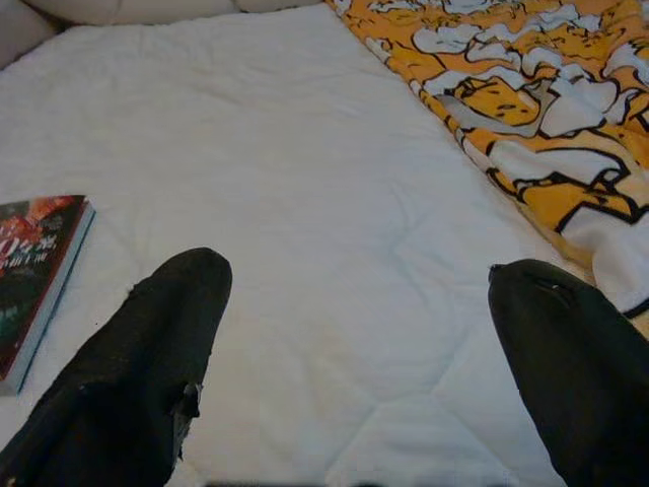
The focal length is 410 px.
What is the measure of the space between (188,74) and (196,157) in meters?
0.327

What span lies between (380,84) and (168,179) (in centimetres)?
36.9

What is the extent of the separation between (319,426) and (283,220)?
8.03 inches

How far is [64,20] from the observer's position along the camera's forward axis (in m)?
1.074

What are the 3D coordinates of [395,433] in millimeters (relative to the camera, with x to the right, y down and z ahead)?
(45, 125, 273)

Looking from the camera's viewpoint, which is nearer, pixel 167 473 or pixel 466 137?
pixel 167 473

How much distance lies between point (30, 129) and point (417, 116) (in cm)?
55.9

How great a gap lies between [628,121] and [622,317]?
1.694 feet

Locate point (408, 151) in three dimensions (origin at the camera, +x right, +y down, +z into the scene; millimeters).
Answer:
(97, -110, 502)

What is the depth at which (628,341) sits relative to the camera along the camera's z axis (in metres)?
0.065

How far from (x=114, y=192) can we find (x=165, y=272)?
0.440 metres

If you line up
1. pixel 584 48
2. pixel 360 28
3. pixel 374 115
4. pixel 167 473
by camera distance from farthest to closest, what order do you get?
pixel 360 28 → pixel 584 48 → pixel 374 115 → pixel 167 473

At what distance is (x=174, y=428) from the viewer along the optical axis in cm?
7.1

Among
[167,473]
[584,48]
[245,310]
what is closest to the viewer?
[167,473]

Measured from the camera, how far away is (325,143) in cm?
53.0

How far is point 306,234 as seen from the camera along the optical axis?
0.397 meters

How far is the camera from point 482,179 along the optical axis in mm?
450

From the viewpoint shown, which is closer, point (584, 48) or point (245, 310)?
point (245, 310)

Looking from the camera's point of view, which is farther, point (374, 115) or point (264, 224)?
point (374, 115)

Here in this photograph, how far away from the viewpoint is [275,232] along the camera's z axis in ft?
1.319

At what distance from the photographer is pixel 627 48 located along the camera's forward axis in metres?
0.634

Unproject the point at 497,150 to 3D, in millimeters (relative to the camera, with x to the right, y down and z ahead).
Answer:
(183, -99, 447)

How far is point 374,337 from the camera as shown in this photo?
31.0 cm
